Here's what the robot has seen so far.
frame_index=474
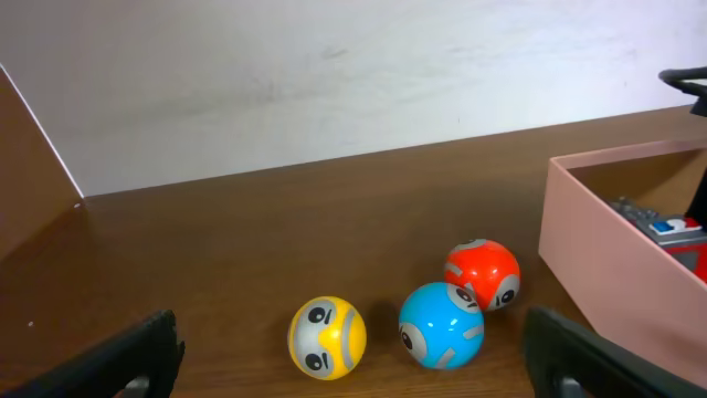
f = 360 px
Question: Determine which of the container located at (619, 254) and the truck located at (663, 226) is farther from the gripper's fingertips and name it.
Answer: The truck.

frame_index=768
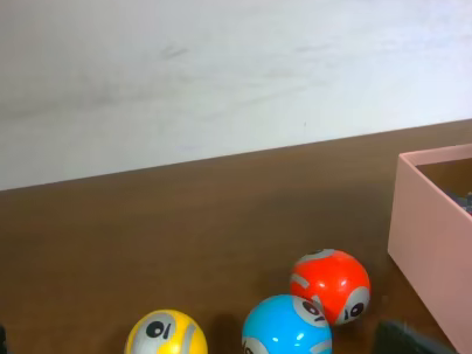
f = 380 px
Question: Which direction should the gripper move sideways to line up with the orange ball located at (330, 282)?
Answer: Right.

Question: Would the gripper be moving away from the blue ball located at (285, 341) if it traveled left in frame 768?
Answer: Yes.

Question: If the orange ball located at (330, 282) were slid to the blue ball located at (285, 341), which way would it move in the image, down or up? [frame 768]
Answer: Down.

